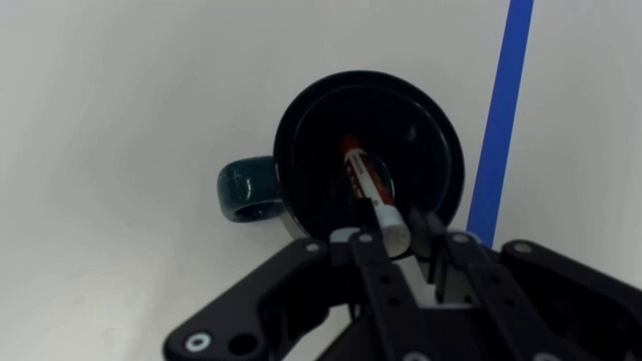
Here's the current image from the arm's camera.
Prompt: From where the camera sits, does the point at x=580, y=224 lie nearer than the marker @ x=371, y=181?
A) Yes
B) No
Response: B)

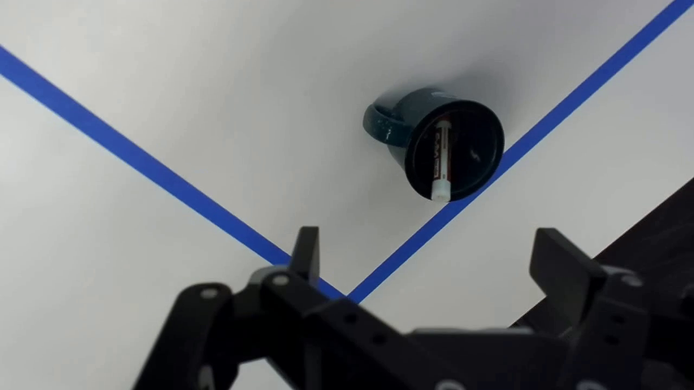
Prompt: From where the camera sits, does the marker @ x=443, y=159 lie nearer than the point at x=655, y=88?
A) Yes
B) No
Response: A)

